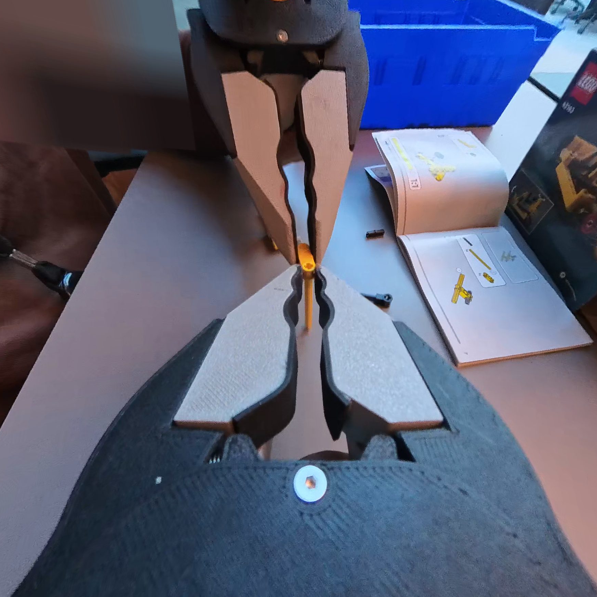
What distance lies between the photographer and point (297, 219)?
0.853ft

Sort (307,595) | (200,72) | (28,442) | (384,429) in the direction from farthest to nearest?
1. (28,442)
2. (200,72)
3. (384,429)
4. (307,595)

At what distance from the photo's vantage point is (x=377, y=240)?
0.245 m

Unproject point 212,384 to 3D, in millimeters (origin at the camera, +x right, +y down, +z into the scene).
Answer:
(-22, 22, 74)

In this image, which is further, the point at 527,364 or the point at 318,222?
the point at 527,364

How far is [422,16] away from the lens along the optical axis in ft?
1.328

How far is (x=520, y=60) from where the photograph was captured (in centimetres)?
29.5

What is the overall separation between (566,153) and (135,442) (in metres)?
0.309

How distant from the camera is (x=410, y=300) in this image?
0.682 ft

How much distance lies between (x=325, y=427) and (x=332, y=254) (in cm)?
13.6

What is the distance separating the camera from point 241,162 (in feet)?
0.461

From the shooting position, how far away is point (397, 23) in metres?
0.409

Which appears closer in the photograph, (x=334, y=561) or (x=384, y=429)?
(x=334, y=561)

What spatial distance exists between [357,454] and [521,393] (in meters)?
0.113

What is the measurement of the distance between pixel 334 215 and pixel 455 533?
13.6 cm

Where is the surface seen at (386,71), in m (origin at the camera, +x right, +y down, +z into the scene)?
(0.098, -0.253, 0.298)

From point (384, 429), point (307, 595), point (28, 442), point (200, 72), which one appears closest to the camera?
point (307, 595)

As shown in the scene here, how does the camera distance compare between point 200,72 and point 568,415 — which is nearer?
point 200,72

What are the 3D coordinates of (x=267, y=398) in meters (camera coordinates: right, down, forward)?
(-0.008, 0.025, 0.069)

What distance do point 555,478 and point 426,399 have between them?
146 millimetres

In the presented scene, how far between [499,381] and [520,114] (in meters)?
0.435

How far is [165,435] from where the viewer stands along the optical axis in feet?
0.206

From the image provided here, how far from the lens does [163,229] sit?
0.252 m
